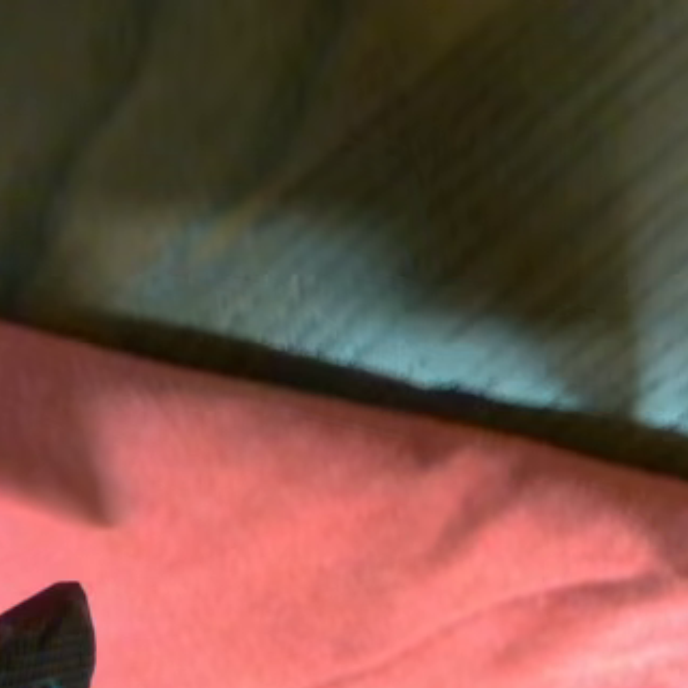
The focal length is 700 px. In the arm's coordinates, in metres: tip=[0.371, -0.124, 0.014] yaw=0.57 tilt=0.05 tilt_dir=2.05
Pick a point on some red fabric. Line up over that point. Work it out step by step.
Red fabric: at (408, 592)
Spot straight below the gripper: (398, 554)
Error right in the picture: about 0.001 m
Error up in the picture: about -0.008 m
Picture right, in the arm's axes = (cos(yaw), sin(yaw)) = (cos(0.57), sin(0.57)) = (0.842, 0.540)
Picture up, in the arm's axes = (-sin(yaw), cos(yaw)) = (-0.540, 0.842)
Move = error right * picture right + error up * picture up = 0.001 * (0.842, 0.540) + (-0.008) * (-0.540, 0.842) = (0.005, -0.006) m
Goal = tip + move = (0.371, -0.124) + (0.005, -0.006) = (0.376, -0.130) m
Length of the move = sqrt(0.005^2 + (-0.006)^2) = 0.008 m
Already lined up (within 0.02 m)? 0.008 < 0.02, so yes
